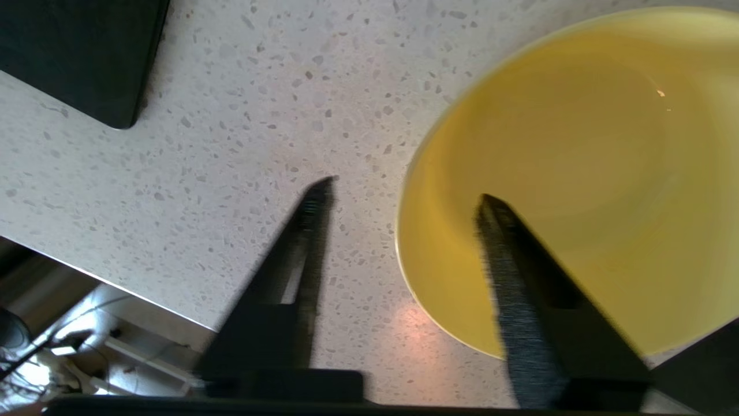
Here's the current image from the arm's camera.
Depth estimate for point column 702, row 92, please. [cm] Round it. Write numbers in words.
Thirteen centimetres.
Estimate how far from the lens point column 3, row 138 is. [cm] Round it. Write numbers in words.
Seventeen centimetres.
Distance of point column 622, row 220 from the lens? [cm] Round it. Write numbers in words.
Sixteen centimetres.
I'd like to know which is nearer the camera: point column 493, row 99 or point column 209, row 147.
Point column 493, row 99.
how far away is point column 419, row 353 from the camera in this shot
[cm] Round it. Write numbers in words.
Twenty-three centimetres.
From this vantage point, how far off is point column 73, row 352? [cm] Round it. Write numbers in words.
One hundred twenty-one centimetres.
